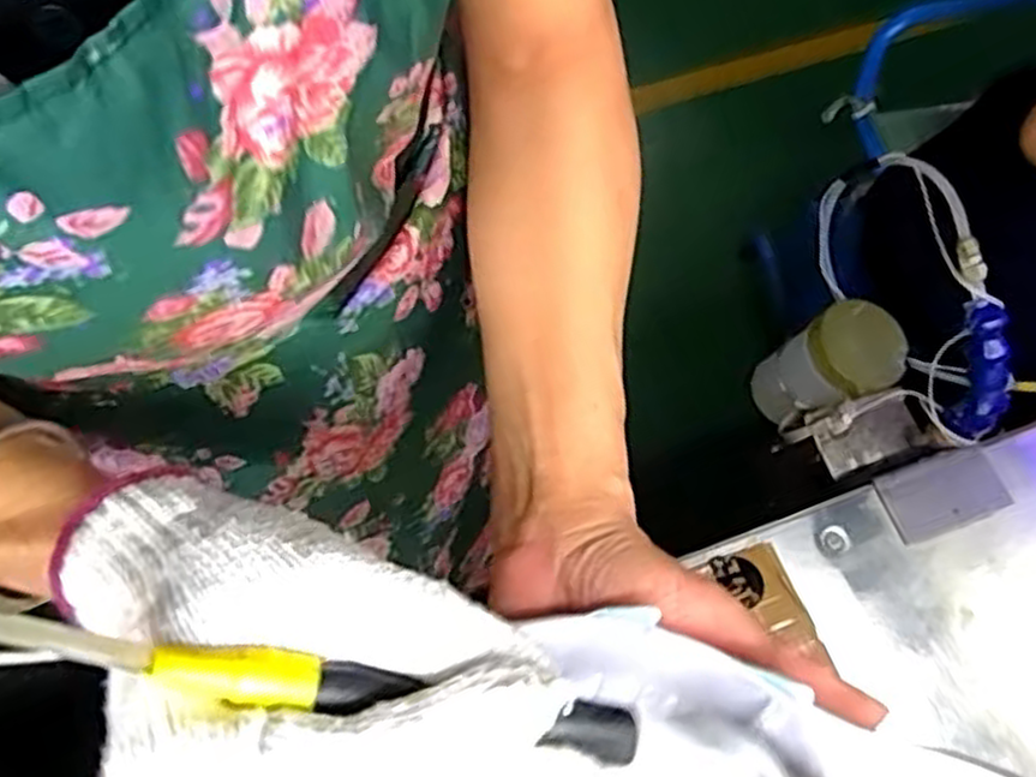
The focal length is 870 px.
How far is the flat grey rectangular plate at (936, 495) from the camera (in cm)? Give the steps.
Edge pixels: (887, 514), (997, 470)
True size ≈ 8.2 cm
Apparent size = √((997 - 887)² + (514 - 470)²) = 118 px
Depth = focal length × true size / apparent size = 870 × 8.2 / 118 = 60.5 cm
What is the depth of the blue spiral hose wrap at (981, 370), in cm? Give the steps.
Edge pixels: (998, 302), (966, 442)
True size ≈ 9.5 cm
Apparent size = √((998 - 966)² + (442 - 302)²) = 144 px
Depth = focal length × true size / apparent size = 870 × 9.5 / 144 = 57.4 cm
